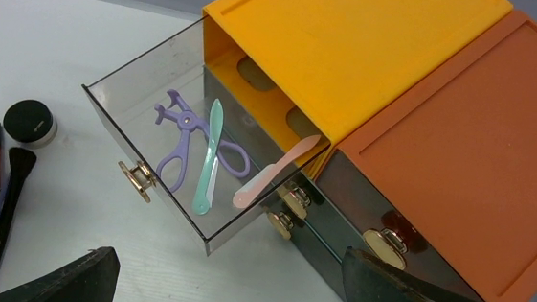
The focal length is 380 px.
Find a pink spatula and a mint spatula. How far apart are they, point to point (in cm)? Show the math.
Pink spatula: pixel (269, 174), depth ≈ 33.6 cm
Mint spatula: pixel (208, 161), depth ≈ 33.3 cm
Gap across the image ≈ 5.5 cm
Depth gap = 33.6 − 33.3 = 0.3 cm
Straight-line distance = √(gap across the image² + depth gap²) = √(5.5² + 0.3²) = 5.5 cm
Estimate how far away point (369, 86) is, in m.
0.297
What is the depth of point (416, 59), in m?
0.308
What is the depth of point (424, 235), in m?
0.260
